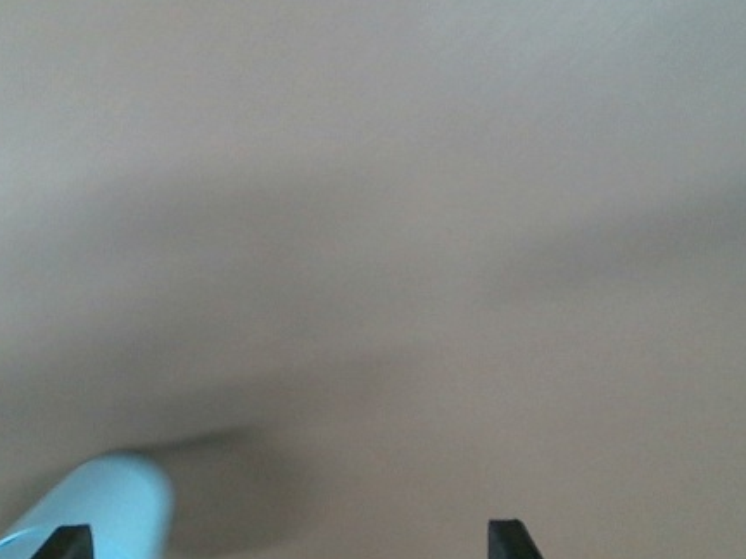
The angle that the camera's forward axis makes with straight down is 17°.
